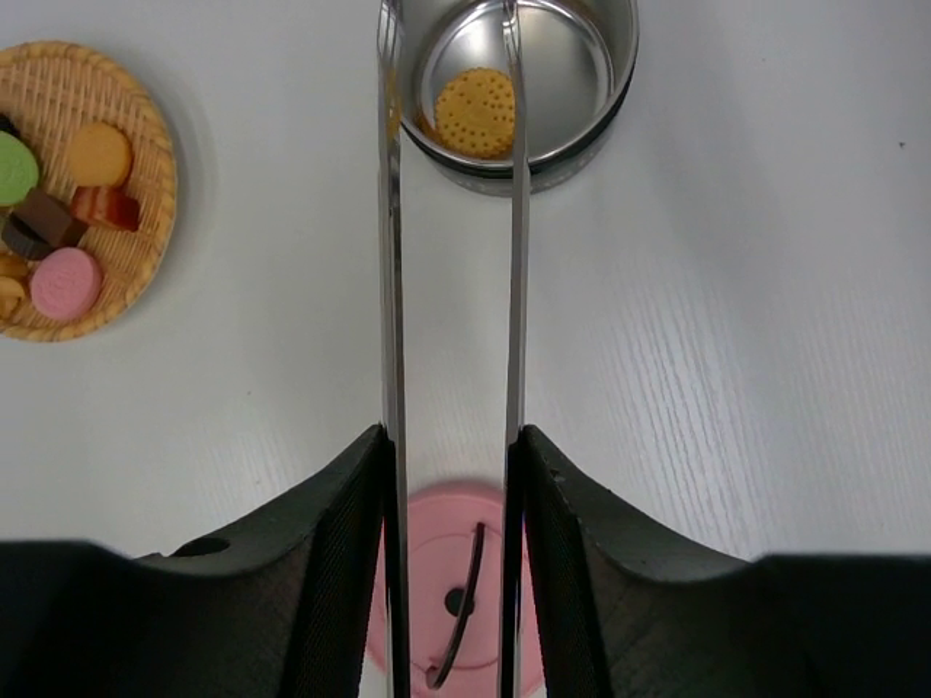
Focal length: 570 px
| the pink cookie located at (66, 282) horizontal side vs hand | Left |
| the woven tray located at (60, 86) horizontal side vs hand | Left |
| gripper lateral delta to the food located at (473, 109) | 0.009 m to the right |
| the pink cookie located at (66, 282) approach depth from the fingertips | 0.167 m |
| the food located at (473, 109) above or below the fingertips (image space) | Above |
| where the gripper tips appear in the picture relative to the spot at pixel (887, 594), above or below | Above |
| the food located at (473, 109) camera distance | 0.301 m |
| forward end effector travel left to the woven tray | 0.260 m |
